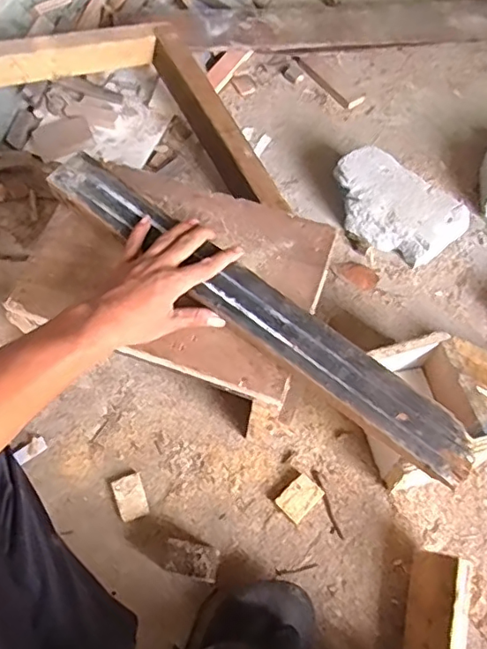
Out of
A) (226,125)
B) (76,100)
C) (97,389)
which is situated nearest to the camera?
(97,389)

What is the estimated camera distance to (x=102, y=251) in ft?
2.061

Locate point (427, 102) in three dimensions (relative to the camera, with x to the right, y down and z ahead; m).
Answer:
(0.337, -0.407, 1.009)

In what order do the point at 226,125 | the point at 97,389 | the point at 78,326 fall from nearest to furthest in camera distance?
the point at 78,326
the point at 97,389
the point at 226,125

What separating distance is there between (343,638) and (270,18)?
3.430 feet

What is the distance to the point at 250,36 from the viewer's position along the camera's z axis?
1.028m

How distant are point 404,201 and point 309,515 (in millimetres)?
482

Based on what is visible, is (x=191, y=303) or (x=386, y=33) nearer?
(x=191, y=303)

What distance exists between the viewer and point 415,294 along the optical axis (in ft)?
2.765

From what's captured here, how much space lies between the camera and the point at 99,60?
0.904 meters

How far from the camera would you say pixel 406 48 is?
3.480ft

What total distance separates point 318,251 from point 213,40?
611 mm

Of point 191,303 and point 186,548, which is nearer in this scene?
point 191,303

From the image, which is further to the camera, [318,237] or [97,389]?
[97,389]

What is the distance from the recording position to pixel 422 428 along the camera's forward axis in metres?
0.506

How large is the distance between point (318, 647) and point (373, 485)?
20.4 centimetres

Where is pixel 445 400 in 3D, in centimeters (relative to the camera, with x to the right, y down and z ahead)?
(25.6, 9.6, 69.4)

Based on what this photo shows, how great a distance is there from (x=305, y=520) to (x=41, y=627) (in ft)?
1.117

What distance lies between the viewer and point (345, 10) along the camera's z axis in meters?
1.080

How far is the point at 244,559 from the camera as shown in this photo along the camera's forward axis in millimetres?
678

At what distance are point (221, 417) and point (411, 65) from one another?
0.788m

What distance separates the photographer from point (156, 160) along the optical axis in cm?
94.5

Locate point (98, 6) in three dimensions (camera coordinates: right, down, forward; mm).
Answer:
(-284, -621, 1060)
